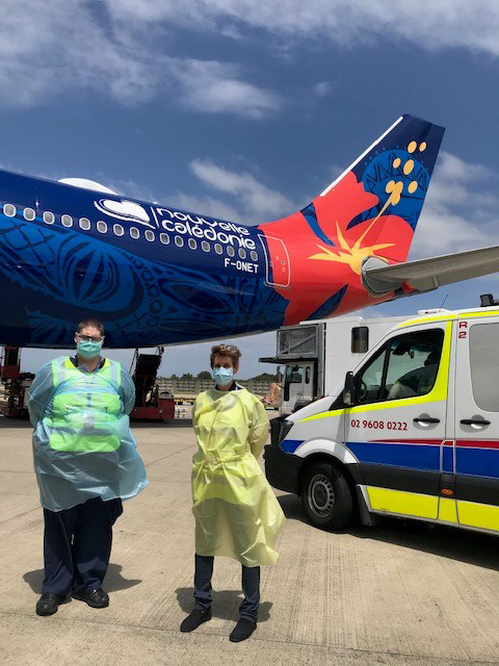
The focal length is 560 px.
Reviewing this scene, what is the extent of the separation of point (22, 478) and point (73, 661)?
547cm

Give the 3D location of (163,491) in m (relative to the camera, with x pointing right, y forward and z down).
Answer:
(-1.13, 7.37, 2.09)

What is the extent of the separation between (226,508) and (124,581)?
1333 millimetres

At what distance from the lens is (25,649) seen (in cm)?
306

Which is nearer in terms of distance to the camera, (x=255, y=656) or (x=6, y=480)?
(x=255, y=656)

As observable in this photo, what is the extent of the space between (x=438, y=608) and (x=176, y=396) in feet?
113

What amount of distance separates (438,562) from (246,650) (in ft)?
7.81

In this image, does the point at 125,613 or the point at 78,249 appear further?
the point at 78,249

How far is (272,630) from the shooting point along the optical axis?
11.2 ft

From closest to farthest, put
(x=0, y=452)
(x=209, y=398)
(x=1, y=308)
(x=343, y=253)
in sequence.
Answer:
(x=209, y=398), (x=0, y=452), (x=1, y=308), (x=343, y=253)

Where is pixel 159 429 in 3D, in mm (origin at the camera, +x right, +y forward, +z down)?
(-2512, 15633, 2687)

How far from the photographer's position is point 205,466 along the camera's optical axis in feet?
11.5

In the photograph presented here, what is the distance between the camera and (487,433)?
4719 millimetres

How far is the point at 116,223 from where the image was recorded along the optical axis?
13.7 m

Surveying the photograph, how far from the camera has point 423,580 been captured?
14.3ft

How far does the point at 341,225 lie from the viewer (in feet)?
60.7

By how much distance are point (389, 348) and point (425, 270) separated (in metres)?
10.7

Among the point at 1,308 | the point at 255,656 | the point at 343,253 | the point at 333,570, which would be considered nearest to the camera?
the point at 255,656

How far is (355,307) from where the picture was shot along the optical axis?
1805cm

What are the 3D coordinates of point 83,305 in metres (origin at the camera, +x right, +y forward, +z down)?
(-3.93, 13.25, -0.65)

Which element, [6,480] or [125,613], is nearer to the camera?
[125,613]

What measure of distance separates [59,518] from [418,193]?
62.0 feet

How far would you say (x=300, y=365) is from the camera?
20.1 metres
